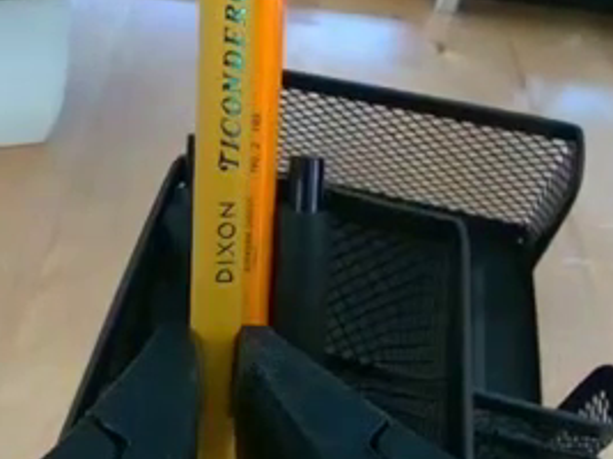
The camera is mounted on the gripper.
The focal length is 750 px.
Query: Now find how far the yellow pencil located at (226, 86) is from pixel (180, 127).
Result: 210 mm or so.
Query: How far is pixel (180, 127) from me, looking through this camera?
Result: About 302 mm.
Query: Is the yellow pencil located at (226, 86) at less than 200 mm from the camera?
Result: Yes.
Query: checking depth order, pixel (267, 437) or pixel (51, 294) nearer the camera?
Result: Pixel (267, 437), I think.
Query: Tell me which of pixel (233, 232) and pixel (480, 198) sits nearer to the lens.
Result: The closer one is pixel (233, 232).
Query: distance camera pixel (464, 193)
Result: 263 mm from the camera.
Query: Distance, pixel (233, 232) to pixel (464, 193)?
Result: Roughly 170 mm.
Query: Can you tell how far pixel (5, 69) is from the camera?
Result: Maybe 241 mm.
